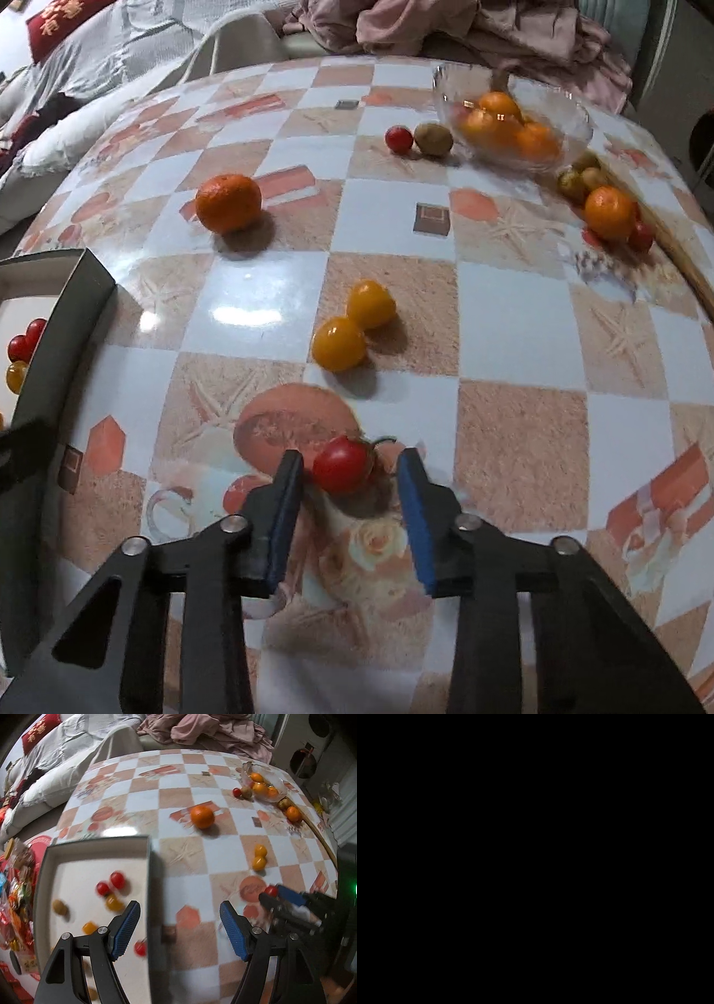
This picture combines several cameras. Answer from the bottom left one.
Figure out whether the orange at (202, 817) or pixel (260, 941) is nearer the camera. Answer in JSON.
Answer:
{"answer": "pixel (260, 941)"}
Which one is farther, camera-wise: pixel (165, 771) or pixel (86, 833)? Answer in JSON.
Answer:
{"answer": "pixel (165, 771)"}
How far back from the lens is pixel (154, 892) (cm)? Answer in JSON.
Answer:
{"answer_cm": 17.5}
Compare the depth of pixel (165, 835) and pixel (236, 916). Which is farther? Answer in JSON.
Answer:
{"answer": "pixel (165, 835)"}
